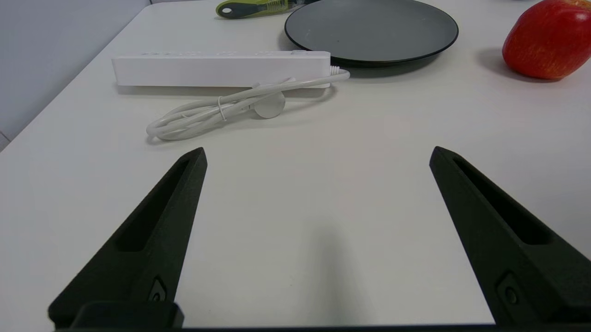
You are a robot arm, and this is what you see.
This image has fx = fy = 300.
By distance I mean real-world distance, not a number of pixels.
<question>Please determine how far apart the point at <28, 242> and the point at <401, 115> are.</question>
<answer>316 millimeters or so.</answer>
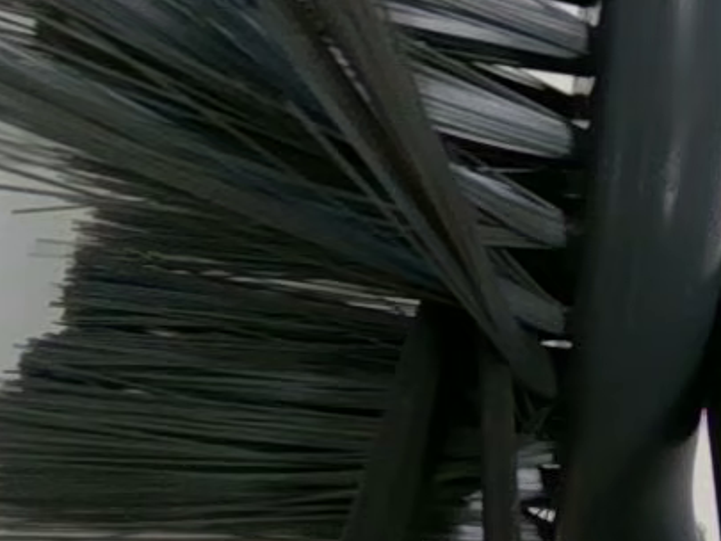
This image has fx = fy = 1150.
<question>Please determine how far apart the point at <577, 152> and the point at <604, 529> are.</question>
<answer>38 millimeters or so.</answer>
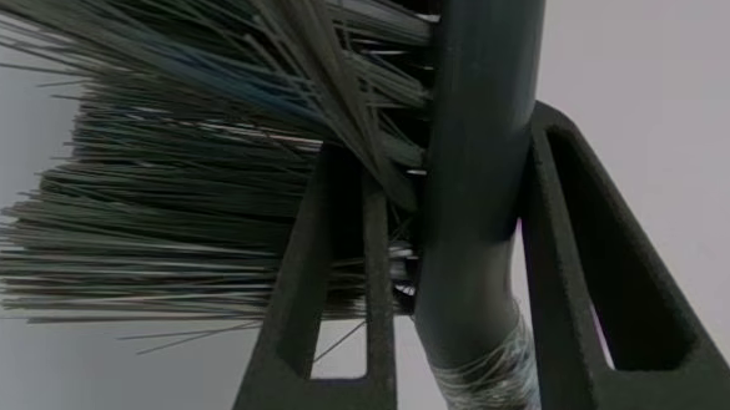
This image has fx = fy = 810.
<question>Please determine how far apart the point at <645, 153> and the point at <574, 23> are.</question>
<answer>81 millimeters or so.</answer>
